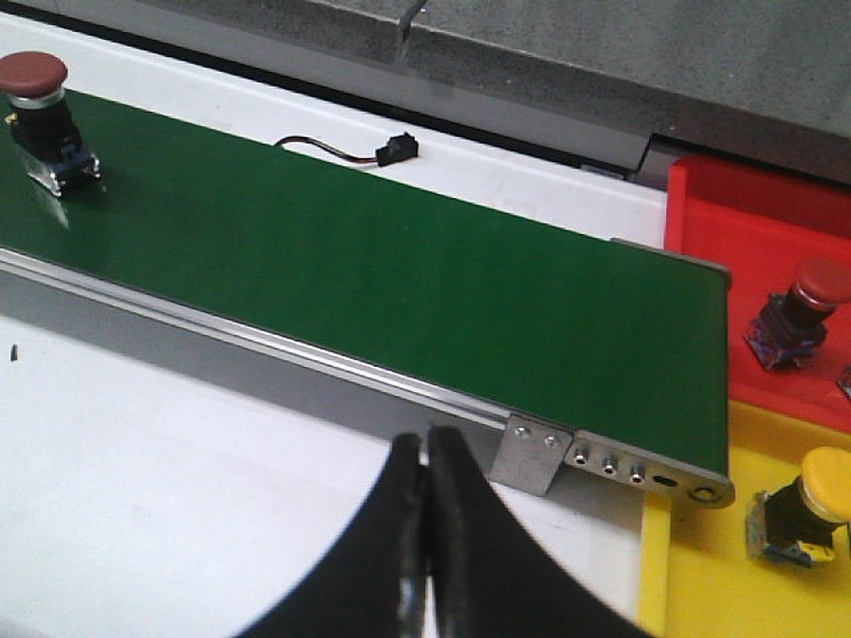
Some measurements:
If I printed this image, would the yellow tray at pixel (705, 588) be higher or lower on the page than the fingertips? lower
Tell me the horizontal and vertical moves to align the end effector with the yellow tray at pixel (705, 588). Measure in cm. right: 14.7, down: 19.5
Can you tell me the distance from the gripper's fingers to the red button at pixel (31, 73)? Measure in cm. 35.9
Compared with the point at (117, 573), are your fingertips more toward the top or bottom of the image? top
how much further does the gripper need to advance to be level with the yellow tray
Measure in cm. 18.0
